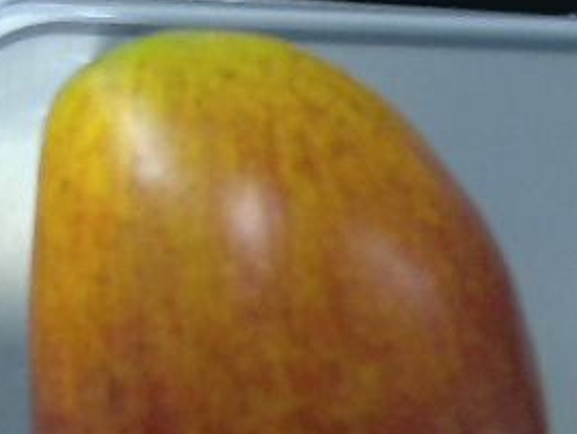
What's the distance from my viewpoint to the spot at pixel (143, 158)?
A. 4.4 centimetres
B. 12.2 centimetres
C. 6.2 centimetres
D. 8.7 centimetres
B
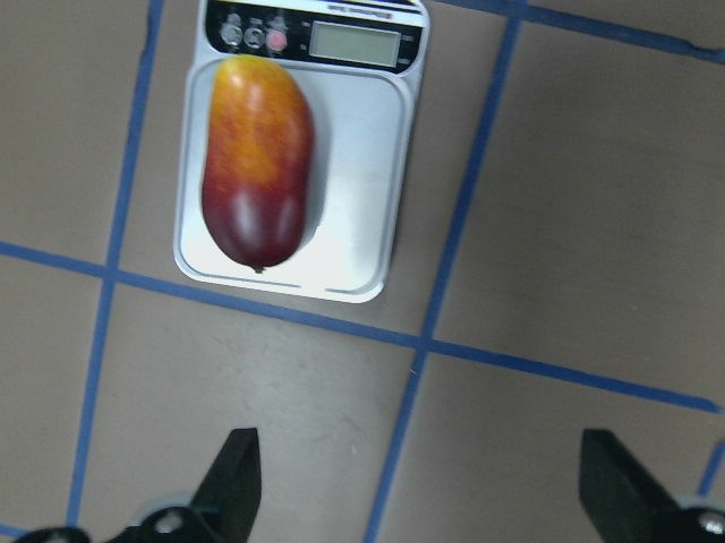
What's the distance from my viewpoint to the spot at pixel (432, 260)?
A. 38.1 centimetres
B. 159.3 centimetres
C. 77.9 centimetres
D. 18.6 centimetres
A
